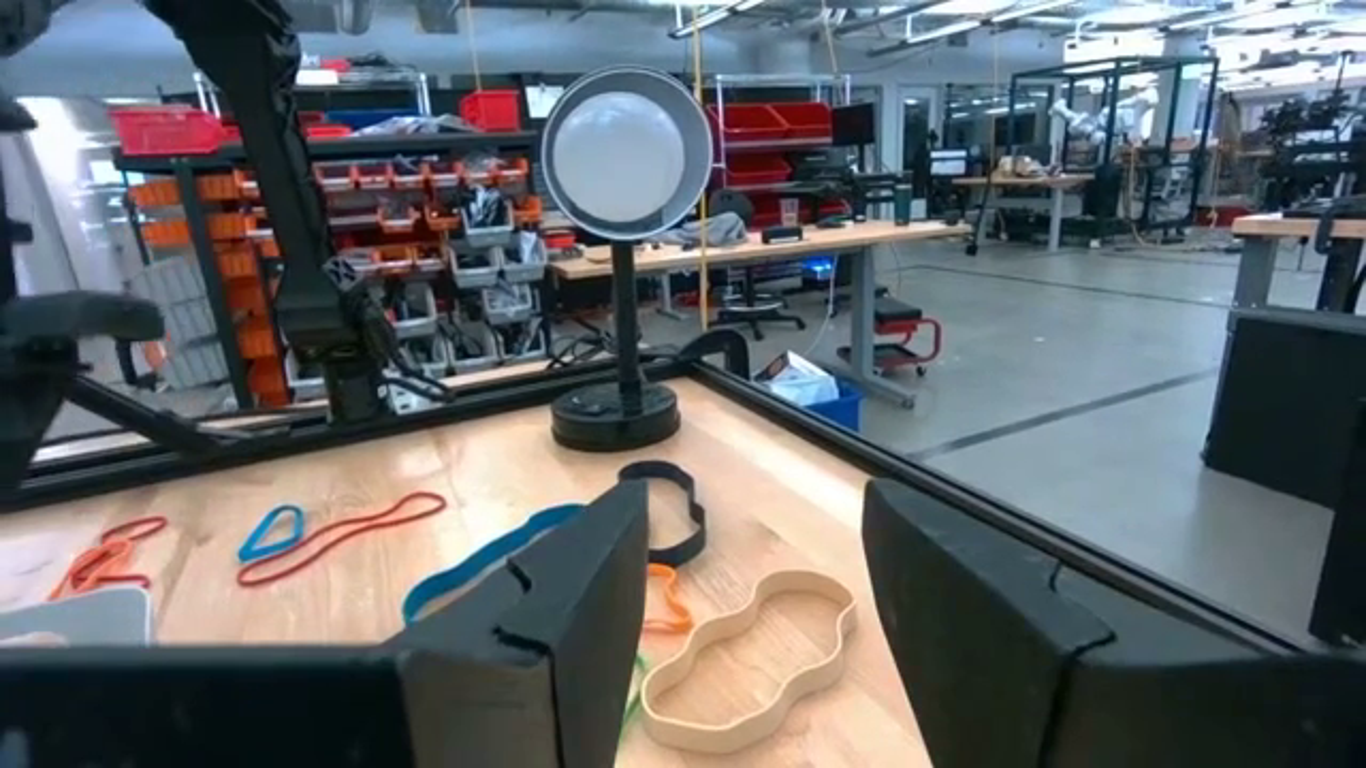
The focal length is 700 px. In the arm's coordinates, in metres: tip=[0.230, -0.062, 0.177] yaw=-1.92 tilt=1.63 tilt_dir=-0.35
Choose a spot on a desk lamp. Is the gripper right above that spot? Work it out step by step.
Desk lamp: pixel (628, 137)
Going straight down, the gripper lands: below the image
Gap right in the image ≈ -0.047 m
Gap up in the image ≈ 0.422 m
Image right, in the arm's axes = (cos(yaw), sin(yaw)) = (cos(-1.92), sin(-1.92)) = (-0.342, -0.940)
Image up, in the arm's axes = (-sin(yaw), cos(yaw)) = (0.940, -0.342)
Move = gap right × image right + gap up × image up = -0.047 × (-0.342, -0.940) + 0.422 × (0.940, -0.342) = (0.413, -0.100) m
Target = tip + move = (0.230, -0.062) + (0.413, -0.100) = (0.643, -0.162) m
Length of the move = √(0.413² + (-0.100)²) = 0.425 m
Lined up (within 0.02 m)? 0.425 ≥ 0.02, so no
